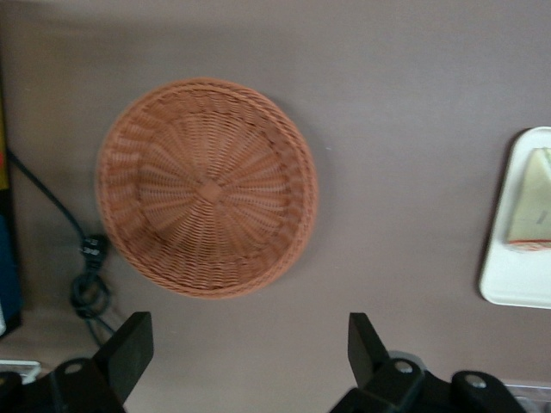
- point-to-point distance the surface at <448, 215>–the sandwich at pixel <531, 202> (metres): 0.108
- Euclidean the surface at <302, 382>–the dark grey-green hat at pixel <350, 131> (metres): Not found
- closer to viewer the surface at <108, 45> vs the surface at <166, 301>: surface at <108, 45>
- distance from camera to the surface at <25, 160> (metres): 0.487
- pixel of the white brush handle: Not visible
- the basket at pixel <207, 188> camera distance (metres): 0.474
